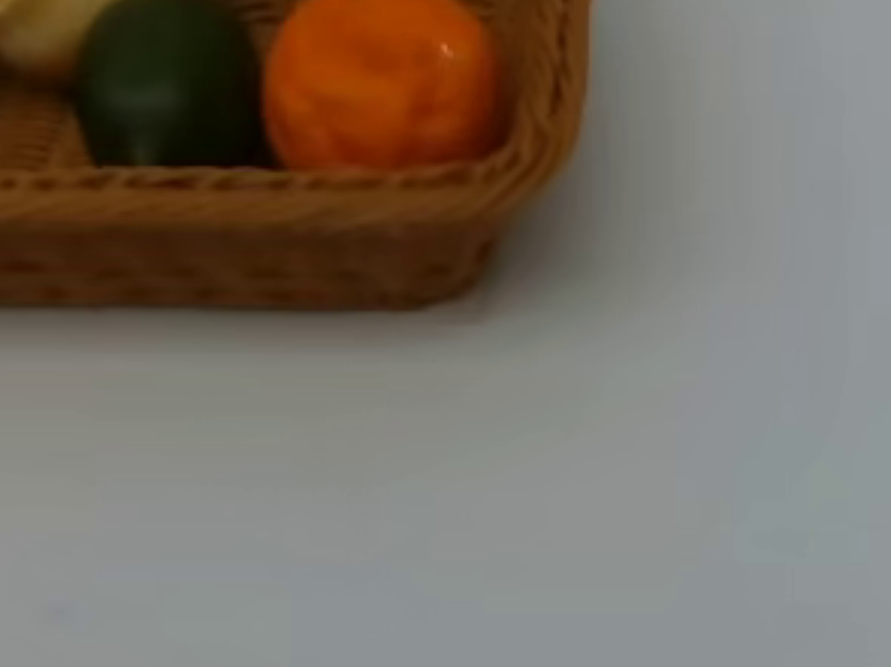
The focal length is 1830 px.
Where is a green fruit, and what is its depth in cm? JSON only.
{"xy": [170, 70], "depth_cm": 54.3}
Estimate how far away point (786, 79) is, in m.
0.629
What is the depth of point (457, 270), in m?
0.535
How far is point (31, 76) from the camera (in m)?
0.619
